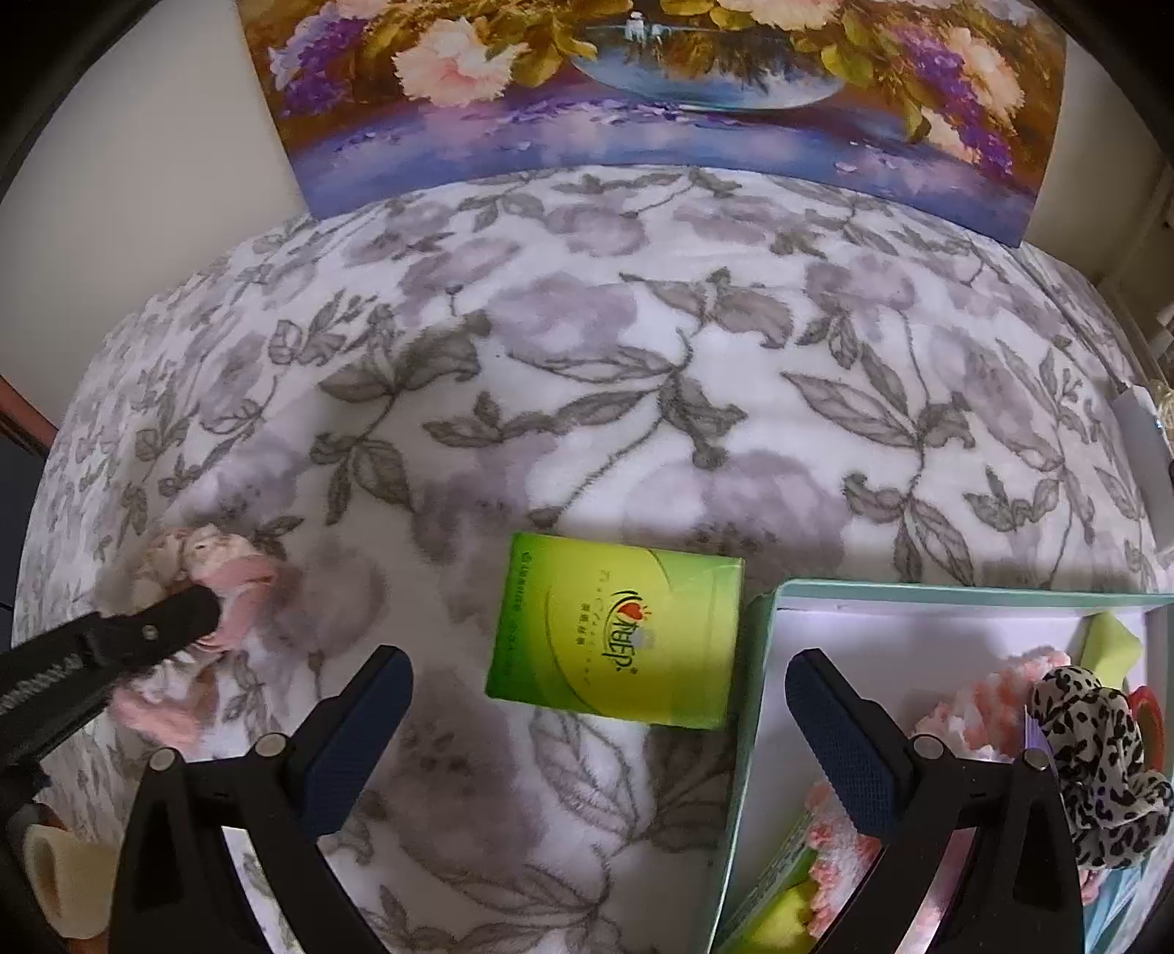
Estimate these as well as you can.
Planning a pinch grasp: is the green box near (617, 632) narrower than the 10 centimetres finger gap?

yes

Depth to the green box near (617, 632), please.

11.1 centimetres

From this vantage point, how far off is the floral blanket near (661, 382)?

16.3 centimetres

